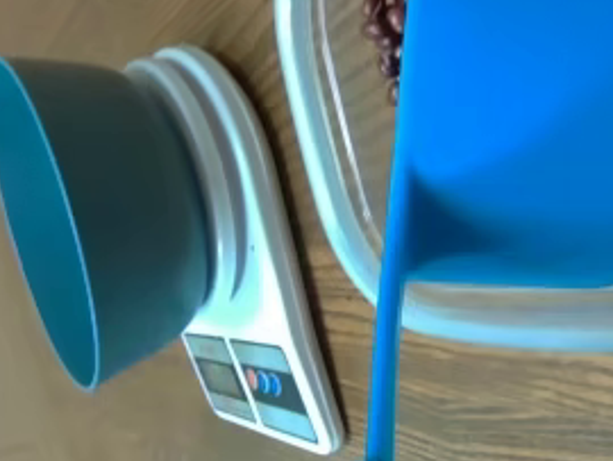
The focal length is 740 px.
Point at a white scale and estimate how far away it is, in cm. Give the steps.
Position in the image: (250, 341)
Endpoints: (176, 48), (277, 440)
Apparent span = √((277 - 176)² + (440 - 48)²) = 405 px
Actual span ≈ 21.6 cm
Distance = focal length · actual span / apparent span = 740 · 21.6 / 405 = 39.5 cm
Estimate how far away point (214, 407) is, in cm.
48.5
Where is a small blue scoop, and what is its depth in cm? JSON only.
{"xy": [584, 14], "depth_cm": 10.8}
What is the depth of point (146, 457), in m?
0.72
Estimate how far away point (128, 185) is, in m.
0.31
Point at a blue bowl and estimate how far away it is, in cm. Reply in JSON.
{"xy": [89, 148], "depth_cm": 30.2}
